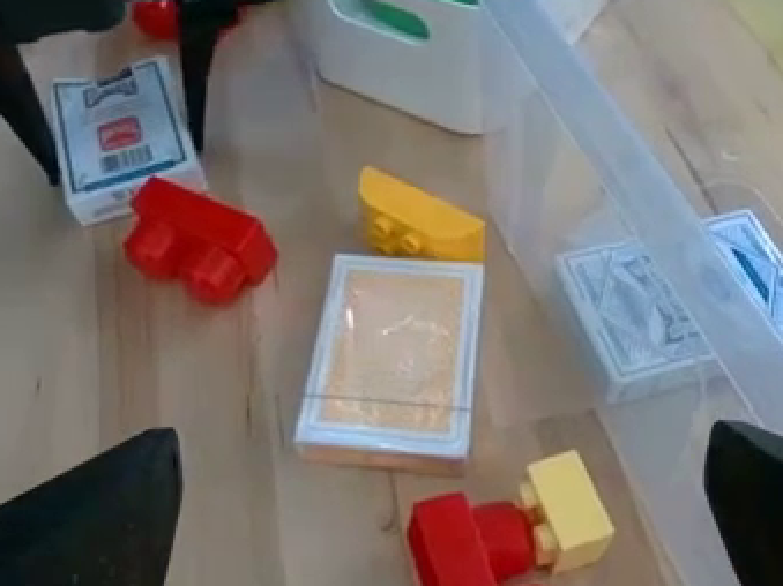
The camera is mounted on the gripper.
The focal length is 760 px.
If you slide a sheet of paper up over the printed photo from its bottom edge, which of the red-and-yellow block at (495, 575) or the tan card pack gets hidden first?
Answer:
the red-and-yellow block
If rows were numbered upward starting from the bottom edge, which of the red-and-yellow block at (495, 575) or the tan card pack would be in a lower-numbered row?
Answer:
the red-and-yellow block
